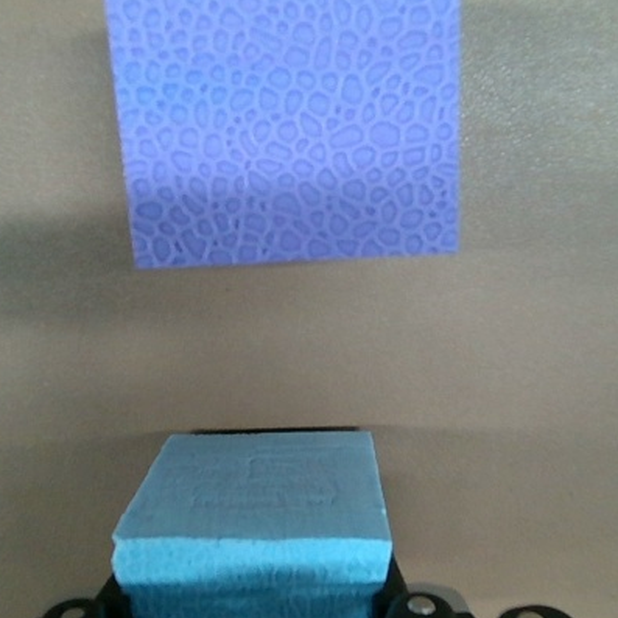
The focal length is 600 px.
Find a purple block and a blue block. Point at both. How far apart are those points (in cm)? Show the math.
Purple block: pixel (287, 114), depth: about 9.7 cm
Blue block: pixel (252, 564), depth: about 12.7 cm
Difference across the image: about 8.4 cm
Depth difference = 12.7 - 9.7 = 3.0 cm
Total distance = sqrt(difference across the image^2 + depth difference^2) = sqrt(8.4^2 + 3.0^2) = 8.9 cm
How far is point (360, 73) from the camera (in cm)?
9.6
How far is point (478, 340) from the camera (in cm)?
17.1
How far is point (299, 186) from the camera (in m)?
0.100
